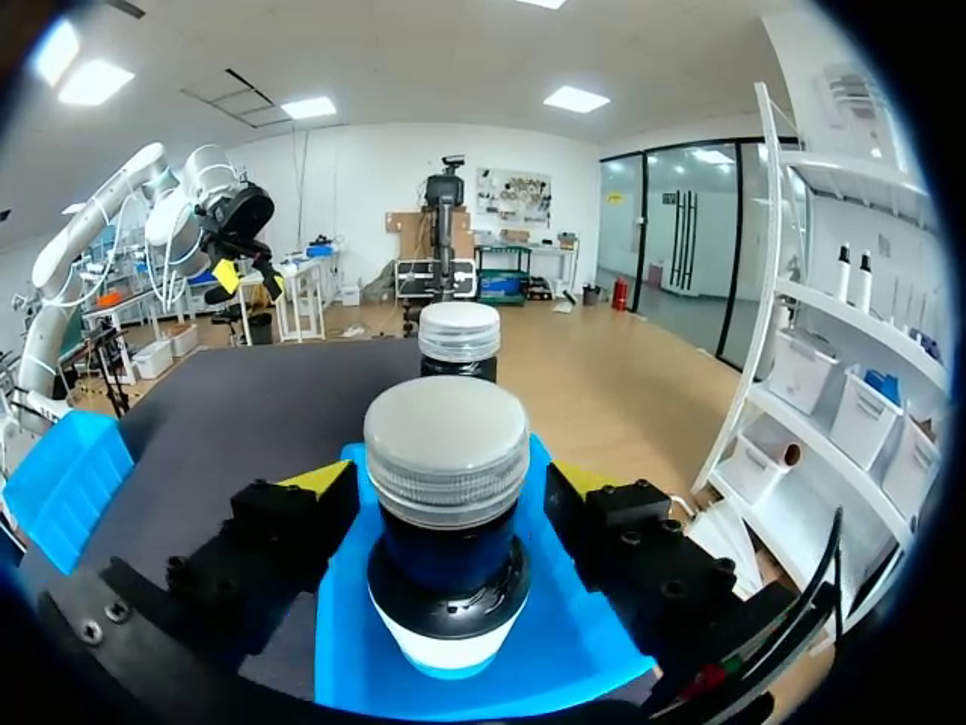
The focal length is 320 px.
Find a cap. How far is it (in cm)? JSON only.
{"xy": [447, 437], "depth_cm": 7.4}
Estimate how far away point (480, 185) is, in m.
4.023
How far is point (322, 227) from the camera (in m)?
3.774
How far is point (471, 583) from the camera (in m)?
0.079
